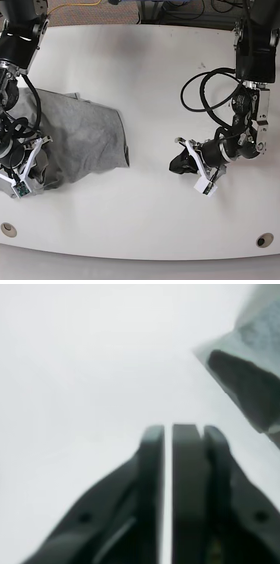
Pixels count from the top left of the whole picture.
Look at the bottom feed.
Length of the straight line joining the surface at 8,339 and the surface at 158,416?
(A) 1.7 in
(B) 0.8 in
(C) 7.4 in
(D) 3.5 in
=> (D)
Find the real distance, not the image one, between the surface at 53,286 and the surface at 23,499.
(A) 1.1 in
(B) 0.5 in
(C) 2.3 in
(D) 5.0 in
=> (D)
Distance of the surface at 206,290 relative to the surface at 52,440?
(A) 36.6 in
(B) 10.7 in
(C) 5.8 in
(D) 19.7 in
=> (C)
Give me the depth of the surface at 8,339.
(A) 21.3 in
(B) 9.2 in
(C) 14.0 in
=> (B)
